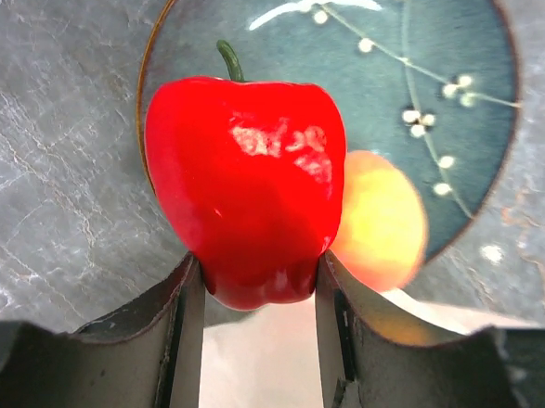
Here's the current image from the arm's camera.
Question: Is the dark teal plate at (430, 79) less than 0.092 m out from the lens?
Answer: nope

Question: Which object has the greater depth, the spot at (356, 16) or the peach at (379, 223)? Tell me briefly.
Answer: Looks like the spot at (356, 16).

Question: Camera distance of the glossy red pepper at (244, 185)? Tell me briefly.
Answer: Roughly 0.115 m.

Question: Depth estimate for the spot at (240, 233), please. Tell me briefly.
Answer: 0.124 m.

Question: Please report the distance between the lens and the spot at (484, 10). Tell me briefly.
Answer: About 0.187 m.

